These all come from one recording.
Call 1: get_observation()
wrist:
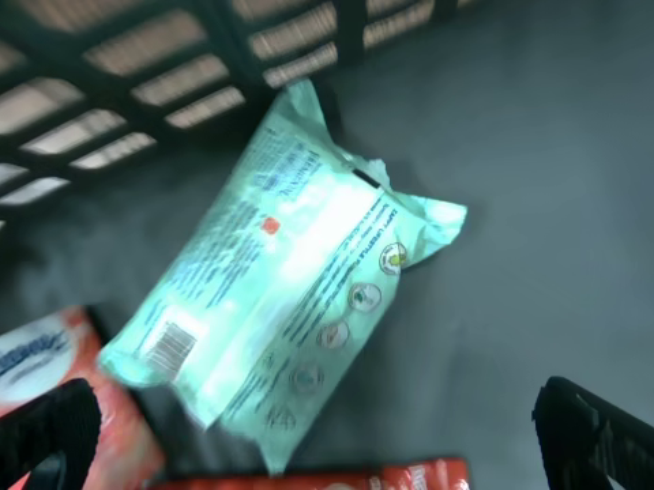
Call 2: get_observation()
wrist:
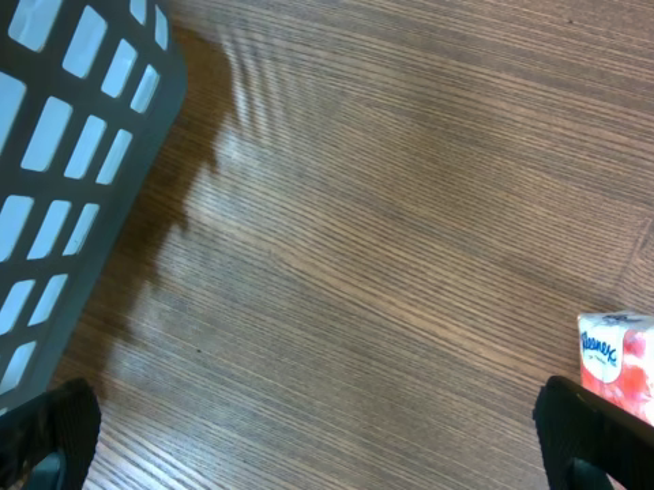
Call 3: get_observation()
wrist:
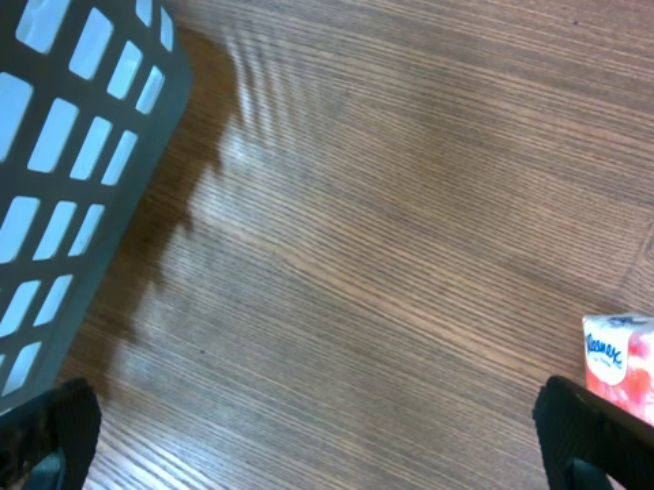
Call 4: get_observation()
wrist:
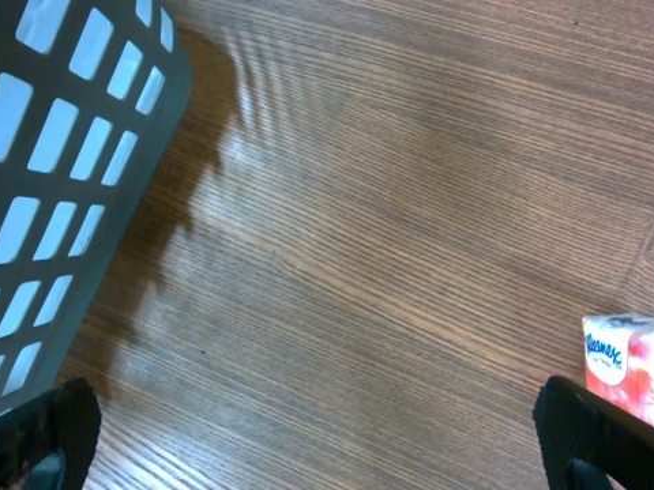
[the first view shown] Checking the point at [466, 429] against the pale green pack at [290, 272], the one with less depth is the pale green pack at [290, 272].
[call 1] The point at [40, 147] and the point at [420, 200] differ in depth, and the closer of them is the point at [40, 147].
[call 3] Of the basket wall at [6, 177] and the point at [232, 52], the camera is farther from the point at [232, 52].
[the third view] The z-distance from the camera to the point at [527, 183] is 223 millimetres.
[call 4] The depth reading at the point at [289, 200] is 241 millimetres.
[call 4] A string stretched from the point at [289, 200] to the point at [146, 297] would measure 100 millimetres.
